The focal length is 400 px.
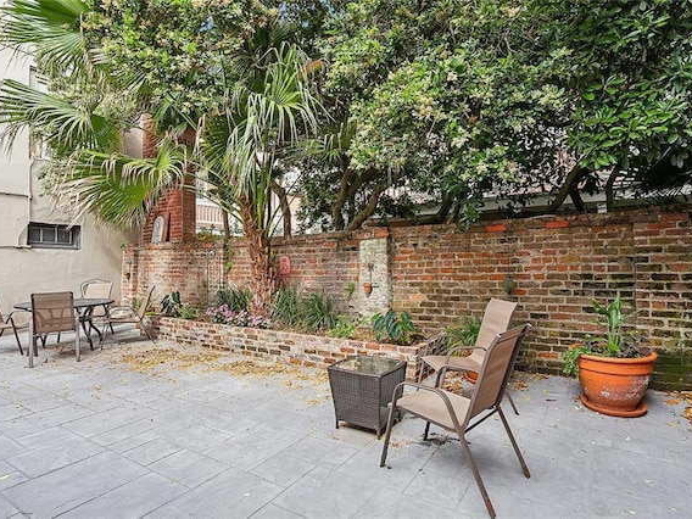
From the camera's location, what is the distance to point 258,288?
592 centimetres

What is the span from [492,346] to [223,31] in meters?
4.71

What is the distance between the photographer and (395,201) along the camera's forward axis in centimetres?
752

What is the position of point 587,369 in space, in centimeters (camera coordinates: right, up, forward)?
(208, -95, 337)

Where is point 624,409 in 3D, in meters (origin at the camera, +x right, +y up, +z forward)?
(2.32, -1.25, 3.26)

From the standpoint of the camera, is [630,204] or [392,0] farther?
[630,204]

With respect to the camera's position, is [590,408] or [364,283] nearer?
[590,408]

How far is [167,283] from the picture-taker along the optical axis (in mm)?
8311

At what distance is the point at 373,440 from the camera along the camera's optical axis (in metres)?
2.89

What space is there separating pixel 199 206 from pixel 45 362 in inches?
326

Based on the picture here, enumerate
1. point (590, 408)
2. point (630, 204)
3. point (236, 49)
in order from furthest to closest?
point (630, 204), point (236, 49), point (590, 408)

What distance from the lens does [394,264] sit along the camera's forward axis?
5.38 metres

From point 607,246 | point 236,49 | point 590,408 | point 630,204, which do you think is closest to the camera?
point 590,408

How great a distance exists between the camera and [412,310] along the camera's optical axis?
17.1 feet

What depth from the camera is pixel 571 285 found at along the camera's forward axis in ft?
13.9

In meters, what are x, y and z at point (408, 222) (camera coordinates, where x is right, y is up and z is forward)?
(1.22, 0.72, 7.67)

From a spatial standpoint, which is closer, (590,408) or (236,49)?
(590,408)

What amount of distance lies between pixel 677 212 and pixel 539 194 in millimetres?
2227

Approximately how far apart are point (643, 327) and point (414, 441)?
2.71 metres

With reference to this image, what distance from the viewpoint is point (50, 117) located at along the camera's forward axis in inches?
195

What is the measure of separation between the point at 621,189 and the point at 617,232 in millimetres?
1080

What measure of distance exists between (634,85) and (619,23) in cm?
50

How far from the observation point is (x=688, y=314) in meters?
3.67
